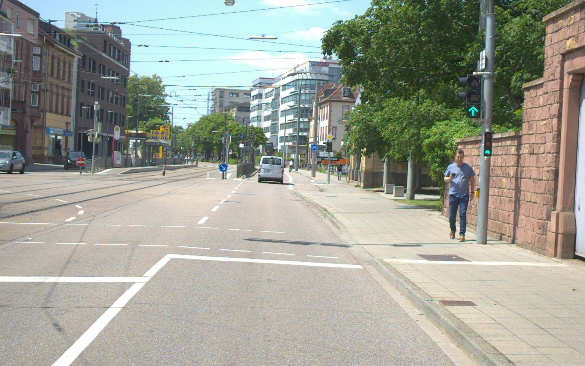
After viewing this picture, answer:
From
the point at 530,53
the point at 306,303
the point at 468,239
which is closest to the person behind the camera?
the point at 306,303

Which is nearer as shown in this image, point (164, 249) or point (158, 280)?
point (158, 280)

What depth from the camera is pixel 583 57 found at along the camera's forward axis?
52.3 feet

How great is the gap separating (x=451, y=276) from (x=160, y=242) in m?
5.93

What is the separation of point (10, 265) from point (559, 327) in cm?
738

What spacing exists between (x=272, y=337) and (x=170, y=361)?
1.31 m

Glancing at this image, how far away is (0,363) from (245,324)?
8.31ft

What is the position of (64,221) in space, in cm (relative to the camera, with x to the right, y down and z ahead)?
(-465, 87, 2146)

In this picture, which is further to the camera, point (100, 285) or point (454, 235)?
point (454, 235)

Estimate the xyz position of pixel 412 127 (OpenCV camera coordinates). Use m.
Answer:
(5.24, -2.23, 44.98)

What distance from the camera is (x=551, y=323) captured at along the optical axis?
9032 millimetres

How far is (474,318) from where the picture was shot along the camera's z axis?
30.5ft

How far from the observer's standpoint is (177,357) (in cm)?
779

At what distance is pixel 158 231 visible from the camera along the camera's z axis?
19290 mm

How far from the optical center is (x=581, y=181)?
16.3m

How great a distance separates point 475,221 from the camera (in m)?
20.4

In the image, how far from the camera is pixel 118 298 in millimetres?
10511

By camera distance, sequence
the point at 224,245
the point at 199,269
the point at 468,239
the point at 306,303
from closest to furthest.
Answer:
the point at 306,303 → the point at 199,269 → the point at 224,245 → the point at 468,239

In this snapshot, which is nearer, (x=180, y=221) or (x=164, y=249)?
(x=164, y=249)

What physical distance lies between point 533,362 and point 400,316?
117 inches

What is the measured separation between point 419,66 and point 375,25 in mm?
3029

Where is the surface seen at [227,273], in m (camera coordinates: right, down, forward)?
(-0.80, 1.18, 13.20)

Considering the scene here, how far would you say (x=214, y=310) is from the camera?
33.2 feet
